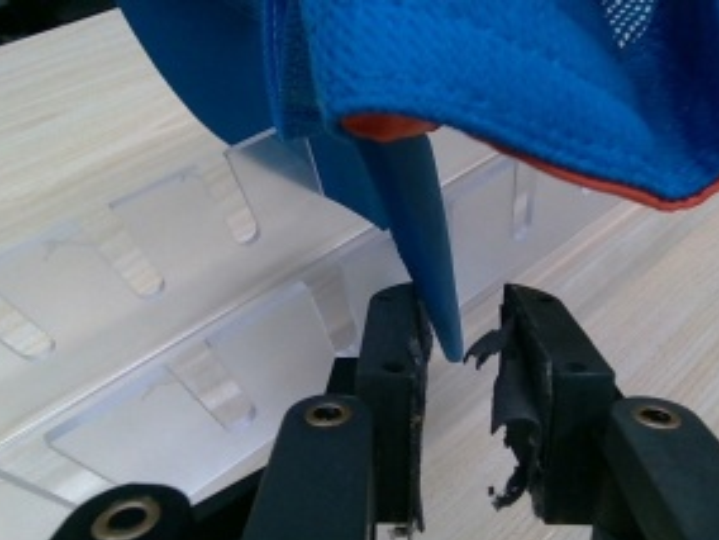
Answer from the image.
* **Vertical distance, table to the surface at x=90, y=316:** 3.4cm
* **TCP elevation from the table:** 8.1cm
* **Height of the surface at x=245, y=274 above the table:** 1.6cm
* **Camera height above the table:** 17.5cm
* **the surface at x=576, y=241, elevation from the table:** 0.0cm
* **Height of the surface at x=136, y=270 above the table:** 4.1cm
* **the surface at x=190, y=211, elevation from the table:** 5.3cm
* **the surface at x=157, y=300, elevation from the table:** 2.6cm
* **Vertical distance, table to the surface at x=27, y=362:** 2.9cm
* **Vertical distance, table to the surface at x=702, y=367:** 0.0cm
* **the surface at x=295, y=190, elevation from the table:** 4.1cm
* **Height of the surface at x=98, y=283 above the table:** 4.5cm
